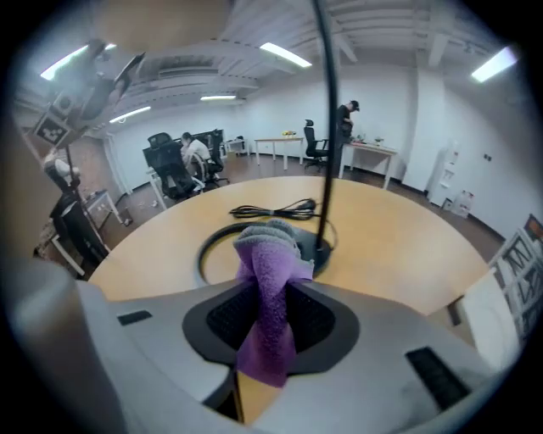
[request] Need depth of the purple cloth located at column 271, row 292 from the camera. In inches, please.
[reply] 4 inches.
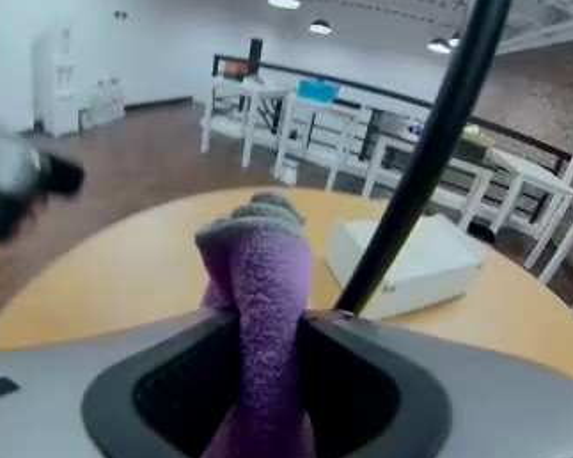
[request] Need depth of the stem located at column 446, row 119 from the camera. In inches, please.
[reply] 3 inches.
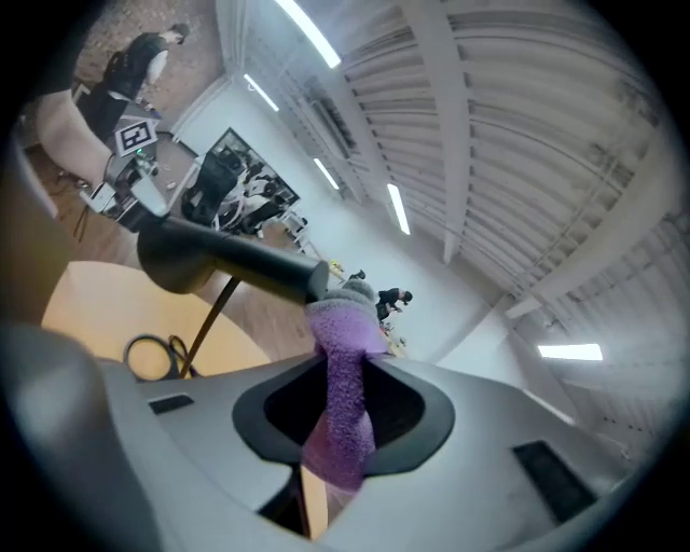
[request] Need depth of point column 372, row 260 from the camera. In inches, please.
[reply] 158 inches.
